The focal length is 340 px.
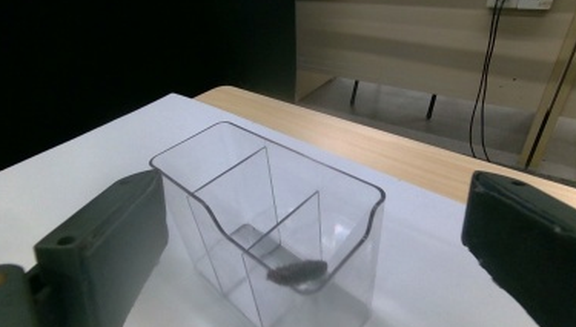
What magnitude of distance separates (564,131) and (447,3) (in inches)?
33.37

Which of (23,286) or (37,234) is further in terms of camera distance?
(37,234)

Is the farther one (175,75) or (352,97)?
(352,97)

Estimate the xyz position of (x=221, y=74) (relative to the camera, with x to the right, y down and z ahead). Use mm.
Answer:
(-202, -273, 1016)

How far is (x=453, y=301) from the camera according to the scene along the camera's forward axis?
21.4 centimetres

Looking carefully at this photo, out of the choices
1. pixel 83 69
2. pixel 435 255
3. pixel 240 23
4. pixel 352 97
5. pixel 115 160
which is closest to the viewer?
pixel 435 255

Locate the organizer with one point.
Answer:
(266, 232)

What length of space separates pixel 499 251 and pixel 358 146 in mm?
329

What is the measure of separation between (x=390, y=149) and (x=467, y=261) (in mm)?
178

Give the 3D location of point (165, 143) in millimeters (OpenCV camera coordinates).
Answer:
(-152, -25, 410)

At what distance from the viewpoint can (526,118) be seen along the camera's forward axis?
1.58 m

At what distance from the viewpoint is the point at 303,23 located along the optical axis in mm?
1536

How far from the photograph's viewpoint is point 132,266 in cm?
7.3

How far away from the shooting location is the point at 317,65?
5.310 ft

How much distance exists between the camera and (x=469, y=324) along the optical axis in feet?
0.66

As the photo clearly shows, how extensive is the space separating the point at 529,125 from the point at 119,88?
1689 millimetres

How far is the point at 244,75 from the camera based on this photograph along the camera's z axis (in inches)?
43.15

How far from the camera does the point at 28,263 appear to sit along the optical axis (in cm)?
27.4
